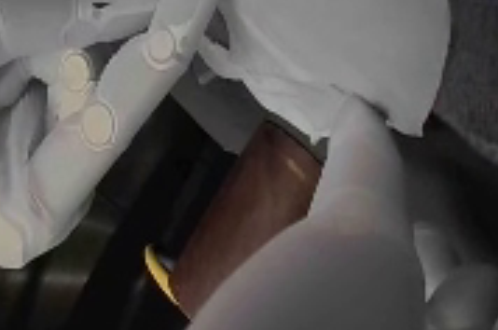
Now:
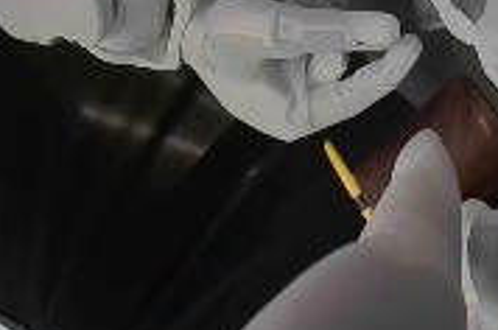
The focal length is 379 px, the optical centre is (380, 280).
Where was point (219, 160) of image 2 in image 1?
[103, 282]
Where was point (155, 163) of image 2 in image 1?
[35, 309]
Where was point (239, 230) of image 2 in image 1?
out of view
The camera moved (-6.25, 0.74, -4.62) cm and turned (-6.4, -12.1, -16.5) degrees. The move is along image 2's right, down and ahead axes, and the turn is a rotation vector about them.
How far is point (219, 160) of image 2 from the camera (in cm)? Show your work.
In image 1: (103, 282)
Lens distortion: too large to triangulate
Depth by eye ≈ 110.8 cm
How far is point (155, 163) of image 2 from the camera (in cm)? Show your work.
In image 1: (35, 309)
Lens distortion: too large to triangulate
Depth by eye ≈ 101.1 cm
